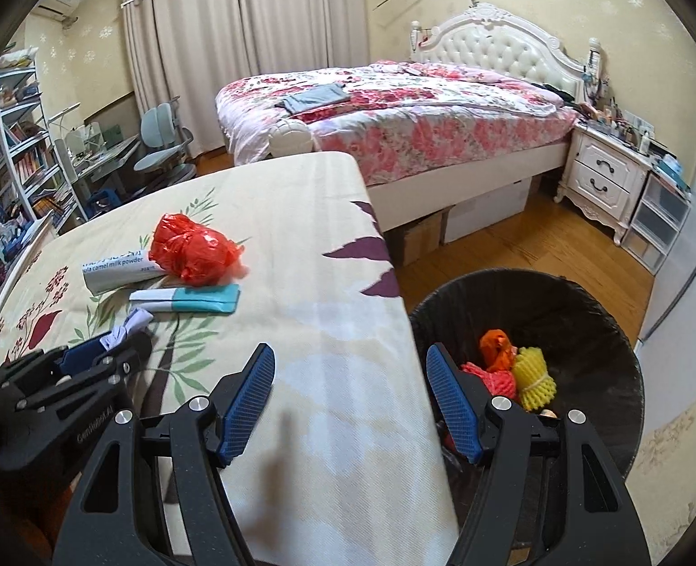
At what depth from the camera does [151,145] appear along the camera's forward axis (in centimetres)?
175.9

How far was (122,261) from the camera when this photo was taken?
174 millimetres

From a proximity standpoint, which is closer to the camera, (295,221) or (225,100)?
(295,221)

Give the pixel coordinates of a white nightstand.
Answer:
(603, 176)

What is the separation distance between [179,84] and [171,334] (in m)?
2.809

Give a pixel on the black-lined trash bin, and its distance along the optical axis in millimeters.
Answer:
(576, 321), 235 millimeters

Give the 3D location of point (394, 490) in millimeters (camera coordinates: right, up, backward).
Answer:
(20, -92, -98)

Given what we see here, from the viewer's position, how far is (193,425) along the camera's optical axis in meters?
0.063

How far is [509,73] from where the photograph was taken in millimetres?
1372

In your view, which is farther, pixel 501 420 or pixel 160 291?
pixel 160 291

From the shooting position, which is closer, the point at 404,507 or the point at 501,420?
the point at 501,420

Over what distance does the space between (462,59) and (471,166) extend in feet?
5.809

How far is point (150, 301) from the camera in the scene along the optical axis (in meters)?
0.163

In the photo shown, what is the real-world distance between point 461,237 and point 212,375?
1.199 meters

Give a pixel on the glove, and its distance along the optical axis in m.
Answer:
(136, 321), 0.143 m

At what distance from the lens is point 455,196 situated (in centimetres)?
90.6

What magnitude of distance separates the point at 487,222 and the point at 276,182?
1.160 meters

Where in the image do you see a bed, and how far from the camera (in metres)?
(395,104), 0.632 metres

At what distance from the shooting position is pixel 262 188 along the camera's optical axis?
28.9 centimetres

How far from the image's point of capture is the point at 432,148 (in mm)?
711

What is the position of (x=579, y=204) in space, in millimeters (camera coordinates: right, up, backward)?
(1388, 466, -1191)
